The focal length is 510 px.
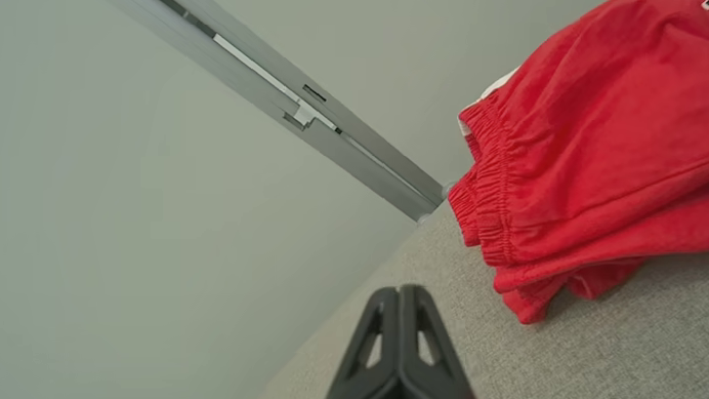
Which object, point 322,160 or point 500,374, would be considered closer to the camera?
point 500,374

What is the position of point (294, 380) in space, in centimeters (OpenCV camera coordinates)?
(-5.7, 17.5, 47.5)

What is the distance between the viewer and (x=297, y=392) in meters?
0.46

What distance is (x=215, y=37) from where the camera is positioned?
656mm

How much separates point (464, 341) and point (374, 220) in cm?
46.5

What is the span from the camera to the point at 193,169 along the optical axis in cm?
71.7

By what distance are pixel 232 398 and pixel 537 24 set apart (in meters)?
0.78

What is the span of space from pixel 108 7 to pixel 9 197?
0.31m

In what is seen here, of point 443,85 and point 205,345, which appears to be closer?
point 443,85

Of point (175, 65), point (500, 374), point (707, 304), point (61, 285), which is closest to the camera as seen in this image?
point (707, 304)

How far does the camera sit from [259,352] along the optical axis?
2.788 feet

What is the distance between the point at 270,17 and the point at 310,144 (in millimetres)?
162

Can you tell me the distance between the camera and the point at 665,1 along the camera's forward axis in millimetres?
221

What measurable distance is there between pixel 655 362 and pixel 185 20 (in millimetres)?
627

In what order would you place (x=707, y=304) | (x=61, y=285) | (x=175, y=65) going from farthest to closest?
1. (x=61, y=285)
2. (x=175, y=65)
3. (x=707, y=304)

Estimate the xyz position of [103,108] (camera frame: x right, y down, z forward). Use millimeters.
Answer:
(-321, -116, 682)

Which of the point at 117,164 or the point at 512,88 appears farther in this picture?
the point at 117,164

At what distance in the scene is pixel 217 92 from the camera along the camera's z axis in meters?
0.68

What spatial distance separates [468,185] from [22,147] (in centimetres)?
64.2

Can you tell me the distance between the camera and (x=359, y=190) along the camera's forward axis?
29.00 inches

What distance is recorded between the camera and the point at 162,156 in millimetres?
709

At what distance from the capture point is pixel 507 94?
29.0 centimetres

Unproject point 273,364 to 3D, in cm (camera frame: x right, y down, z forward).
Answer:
(-14.0, 28.8, 86.1)
